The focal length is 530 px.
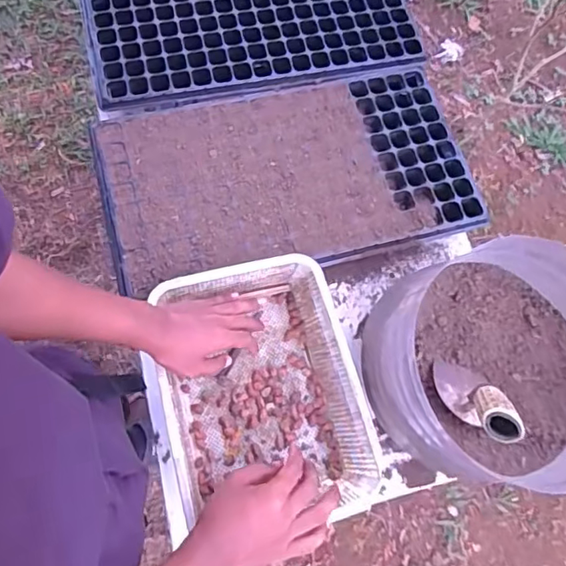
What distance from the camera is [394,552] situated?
1418 mm

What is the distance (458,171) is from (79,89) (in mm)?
1245

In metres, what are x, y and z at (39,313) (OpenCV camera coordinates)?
(-0.203, 0.024, 0.429)

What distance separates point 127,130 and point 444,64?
4.748 feet

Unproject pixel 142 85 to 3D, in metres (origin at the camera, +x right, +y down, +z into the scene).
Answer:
(-0.209, -0.293, 0.733)

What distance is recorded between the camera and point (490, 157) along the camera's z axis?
1.63 metres

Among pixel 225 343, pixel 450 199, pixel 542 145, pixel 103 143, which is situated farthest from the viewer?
pixel 542 145

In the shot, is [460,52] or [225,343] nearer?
[225,343]

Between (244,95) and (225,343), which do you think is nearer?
(225,343)

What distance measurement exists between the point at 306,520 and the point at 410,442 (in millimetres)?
165

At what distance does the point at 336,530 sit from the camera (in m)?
1.42

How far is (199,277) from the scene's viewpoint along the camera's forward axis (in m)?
0.64

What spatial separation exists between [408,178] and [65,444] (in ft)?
1.95

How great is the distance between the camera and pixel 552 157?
5.871 feet

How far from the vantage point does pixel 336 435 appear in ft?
2.32

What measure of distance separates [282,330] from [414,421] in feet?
0.63

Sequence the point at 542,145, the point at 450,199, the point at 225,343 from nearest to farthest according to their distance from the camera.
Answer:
1. the point at 225,343
2. the point at 450,199
3. the point at 542,145

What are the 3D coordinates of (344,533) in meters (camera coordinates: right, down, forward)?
(0.139, 0.590, 1.414)

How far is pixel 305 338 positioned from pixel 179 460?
22.5 centimetres

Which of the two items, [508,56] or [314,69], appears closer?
[314,69]

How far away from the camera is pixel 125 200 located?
0.69 metres

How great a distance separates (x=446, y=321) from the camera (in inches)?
26.11

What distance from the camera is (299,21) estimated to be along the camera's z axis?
32.04 inches
